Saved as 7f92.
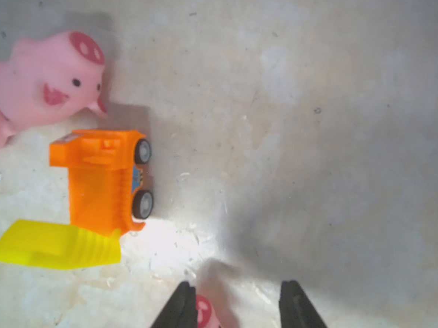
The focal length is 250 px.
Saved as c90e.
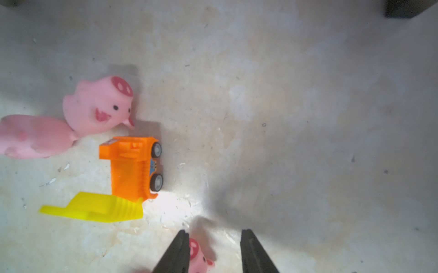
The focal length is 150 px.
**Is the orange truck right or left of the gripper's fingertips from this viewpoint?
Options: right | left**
left

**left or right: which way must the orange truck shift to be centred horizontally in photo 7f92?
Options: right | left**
right

